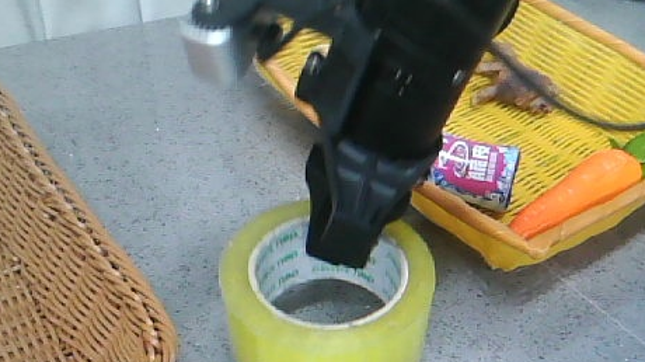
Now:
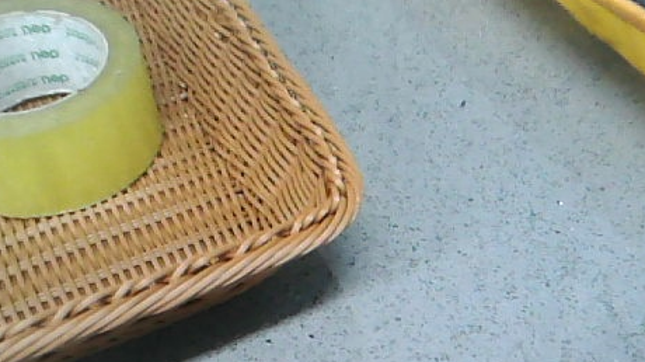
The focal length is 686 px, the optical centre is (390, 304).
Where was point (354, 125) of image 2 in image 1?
[184, 282]
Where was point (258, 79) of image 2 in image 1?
[84, 253]
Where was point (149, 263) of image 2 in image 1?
out of view
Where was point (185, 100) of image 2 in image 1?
[18, 272]
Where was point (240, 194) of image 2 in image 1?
[69, 356]
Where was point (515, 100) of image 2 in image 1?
hidden
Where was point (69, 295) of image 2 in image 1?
out of view
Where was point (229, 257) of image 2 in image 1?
out of view
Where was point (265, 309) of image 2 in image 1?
out of view
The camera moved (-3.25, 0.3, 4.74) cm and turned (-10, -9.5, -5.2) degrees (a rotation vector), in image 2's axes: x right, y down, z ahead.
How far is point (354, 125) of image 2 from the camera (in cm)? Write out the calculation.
Same point in image 1: (184, 282)
Lens distortion: small
Corrected for the turn = (184, 282) rotated by (10, 9.5, 5.2) degrees = (308, 150)
Parallax in x = 308 − 354 = -46 px
Pixels from centre = 308 − 390 = -82 px
Depth = (focal length × move right − pixels from centre × move ahead) / parallax = (686 × (-3.25) − (-82) × 4.74) / (-46) = (-2229.5 − (-388.68)) / (-46) = -1840.82 / (-46) = 40.0 cm
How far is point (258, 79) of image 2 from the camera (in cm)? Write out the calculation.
Same point in image 1: (84, 253)
Lens distortion: small
Corrected for the turn = (84, 253) rotated by (10, 9.5, 5.2) degrees = (216, 114)
Parallax in x = 216 − 258 = -42 px
Pixels from centre = 216 − 390 = -174 px
Depth = (focal length × move right − pixels from centre × move ahead) / parallax = (686 × (-3.25) − (-174) × 4.74) / (-42) = (-2229.5 − (-824.76)) / (-42) = -1404.74 / (-42) = 33.4 cm
